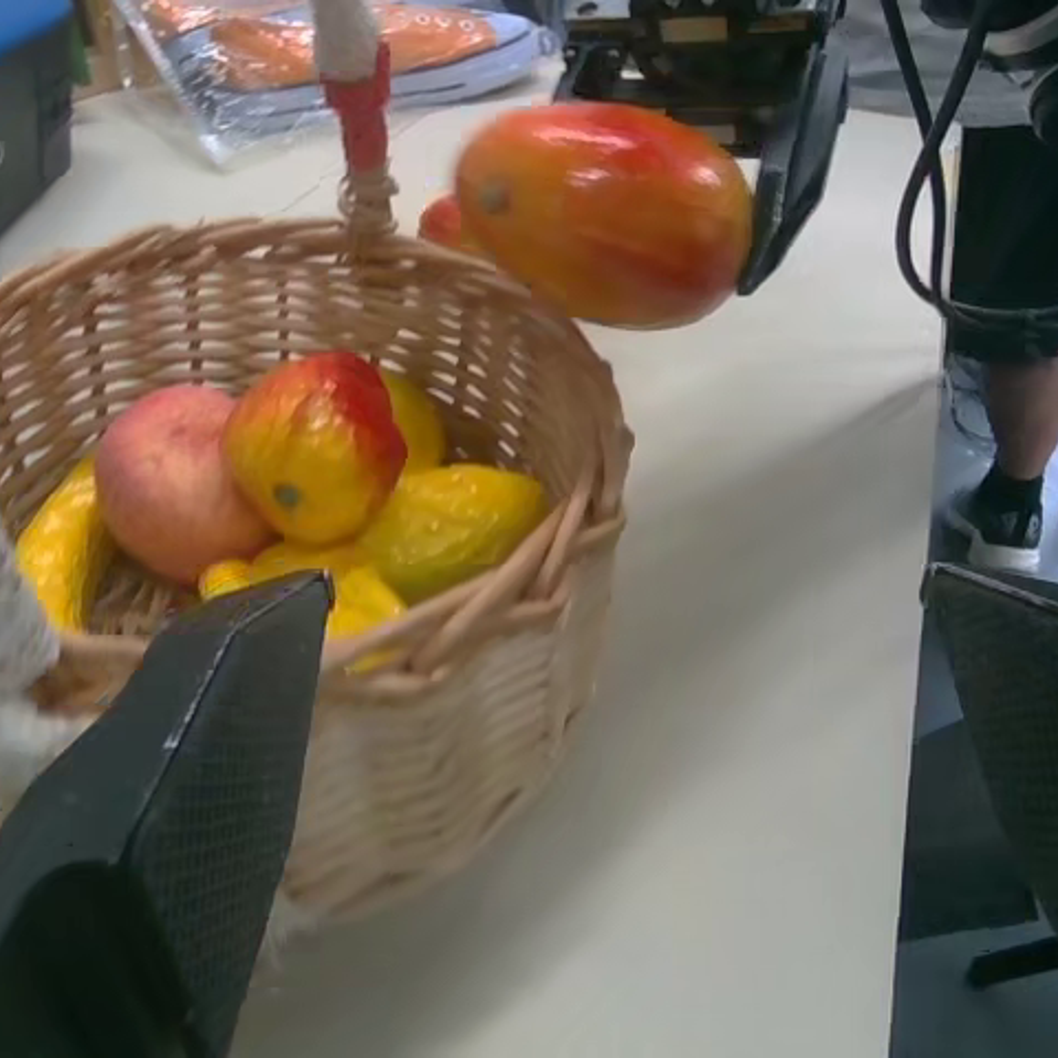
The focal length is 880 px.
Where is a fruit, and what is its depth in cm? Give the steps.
Location: (611, 208)
Endpoints: (463, 216), (750, 216)
Size in the image = 750 - 463 = 287 px
Actual size ≈ 7.1 cm
Depth = focal length * actual size / size in the image = 880 * 7.1 / 287 = 21.8 cm
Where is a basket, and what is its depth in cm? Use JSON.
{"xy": [435, 743], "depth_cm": 17.8}
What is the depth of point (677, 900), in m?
0.235
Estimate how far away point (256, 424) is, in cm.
23.9
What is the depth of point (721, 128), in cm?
25.0
